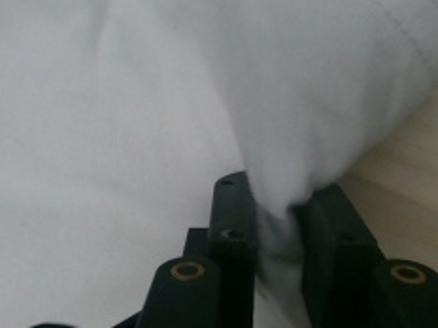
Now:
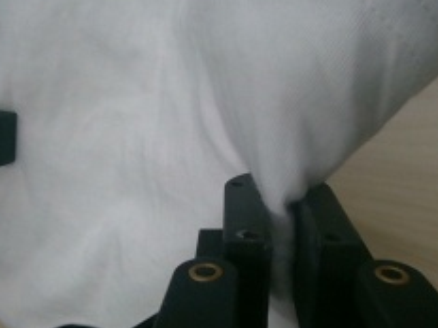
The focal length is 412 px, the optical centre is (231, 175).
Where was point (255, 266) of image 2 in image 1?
on the gripper
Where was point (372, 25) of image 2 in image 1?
moved
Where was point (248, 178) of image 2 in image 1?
moved
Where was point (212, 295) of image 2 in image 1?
on the gripper
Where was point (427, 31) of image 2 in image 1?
moved
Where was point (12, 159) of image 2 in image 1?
moved
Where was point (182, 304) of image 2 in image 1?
on the gripper
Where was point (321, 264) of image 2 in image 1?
on the gripper
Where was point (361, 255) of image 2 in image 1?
on the gripper
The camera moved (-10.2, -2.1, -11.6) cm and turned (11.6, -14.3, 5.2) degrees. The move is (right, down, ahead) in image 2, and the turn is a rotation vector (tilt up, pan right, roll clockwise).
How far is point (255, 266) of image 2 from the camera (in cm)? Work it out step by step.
In image 1: it moves with the camera, so can't triangulate
Depth by eye ~ 7.3 cm
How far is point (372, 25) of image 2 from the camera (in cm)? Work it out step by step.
In image 1: it moved, so can't triangulate
Depth by eye ~ 7.1 cm
